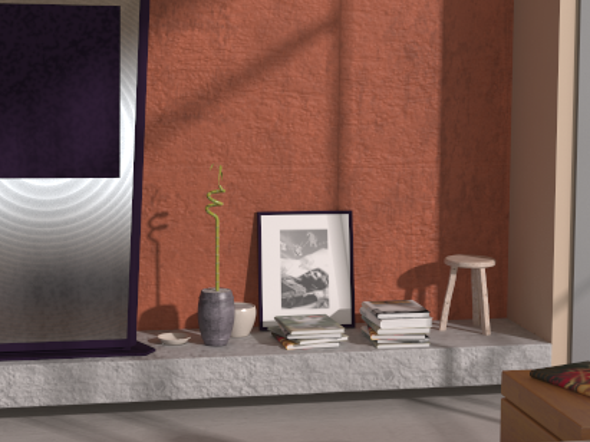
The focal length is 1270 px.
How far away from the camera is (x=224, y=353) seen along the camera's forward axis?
18.2ft

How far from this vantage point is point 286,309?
6.03 m

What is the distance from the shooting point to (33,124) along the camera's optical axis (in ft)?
17.6

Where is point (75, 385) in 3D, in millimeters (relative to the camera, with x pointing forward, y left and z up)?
(5394, 909, -677)

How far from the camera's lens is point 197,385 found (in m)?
5.50

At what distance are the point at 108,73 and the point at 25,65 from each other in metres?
0.34

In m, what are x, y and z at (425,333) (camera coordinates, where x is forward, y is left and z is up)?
(5.98, -0.61, -0.52)

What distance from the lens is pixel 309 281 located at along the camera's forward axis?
19.9ft

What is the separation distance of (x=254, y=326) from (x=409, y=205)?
3.09ft

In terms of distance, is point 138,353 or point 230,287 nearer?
point 138,353

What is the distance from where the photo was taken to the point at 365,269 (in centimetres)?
617

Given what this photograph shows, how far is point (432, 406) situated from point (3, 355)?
6.17 feet

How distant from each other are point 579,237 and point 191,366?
5.95 ft

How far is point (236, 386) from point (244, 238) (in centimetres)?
81

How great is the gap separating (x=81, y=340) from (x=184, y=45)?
4.69 ft

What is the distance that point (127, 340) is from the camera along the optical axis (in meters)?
5.51

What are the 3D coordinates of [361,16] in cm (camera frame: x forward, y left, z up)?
(601, -31, 98)

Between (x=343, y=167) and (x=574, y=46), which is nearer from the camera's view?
(x=574, y=46)

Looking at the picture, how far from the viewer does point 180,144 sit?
5926 millimetres

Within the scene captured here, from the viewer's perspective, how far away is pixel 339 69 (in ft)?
19.8
